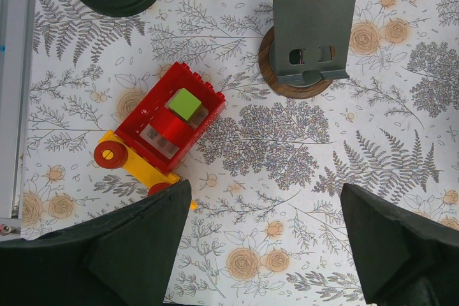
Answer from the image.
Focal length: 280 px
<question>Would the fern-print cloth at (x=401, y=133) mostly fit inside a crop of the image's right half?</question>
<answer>Yes</answer>
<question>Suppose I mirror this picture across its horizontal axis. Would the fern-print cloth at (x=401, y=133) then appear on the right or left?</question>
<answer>Right</answer>
